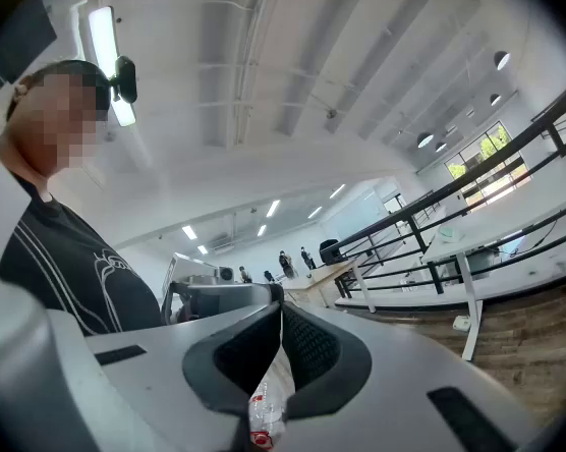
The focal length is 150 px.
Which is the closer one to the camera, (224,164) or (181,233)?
(224,164)

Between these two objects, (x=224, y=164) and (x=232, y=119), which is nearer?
(x=232, y=119)

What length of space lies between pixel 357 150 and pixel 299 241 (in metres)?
4.89

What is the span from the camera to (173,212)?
6.703 ft

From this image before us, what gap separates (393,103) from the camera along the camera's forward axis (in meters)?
3.11

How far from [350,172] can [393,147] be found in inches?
147.35

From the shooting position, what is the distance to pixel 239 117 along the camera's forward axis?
86.42 inches

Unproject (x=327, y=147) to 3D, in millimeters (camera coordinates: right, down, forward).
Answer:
(1131, -2023, 3614)

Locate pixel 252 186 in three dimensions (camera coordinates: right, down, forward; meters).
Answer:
(-0.519, -0.679, 2.586)

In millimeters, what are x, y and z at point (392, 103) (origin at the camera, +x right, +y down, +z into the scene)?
(3096, -3496, 3123)

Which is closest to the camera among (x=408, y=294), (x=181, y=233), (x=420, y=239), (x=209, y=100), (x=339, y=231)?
(x=420, y=239)

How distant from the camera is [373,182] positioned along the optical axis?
20.170ft

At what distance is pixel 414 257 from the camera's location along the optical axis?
3.10 meters

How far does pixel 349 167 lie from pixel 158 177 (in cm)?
416.7

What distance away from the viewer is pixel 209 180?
237.6 centimetres

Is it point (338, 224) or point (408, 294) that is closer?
point (408, 294)

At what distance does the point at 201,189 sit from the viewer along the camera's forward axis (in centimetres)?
228.7

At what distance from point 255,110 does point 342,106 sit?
2.37 meters

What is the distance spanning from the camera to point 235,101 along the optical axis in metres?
1.88

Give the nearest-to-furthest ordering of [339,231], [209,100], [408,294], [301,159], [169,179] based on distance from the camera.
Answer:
[408,294]
[209,100]
[169,179]
[301,159]
[339,231]

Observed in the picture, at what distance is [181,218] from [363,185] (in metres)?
6.87

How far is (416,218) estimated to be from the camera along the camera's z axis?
4629 millimetres

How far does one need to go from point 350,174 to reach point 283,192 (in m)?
2.00
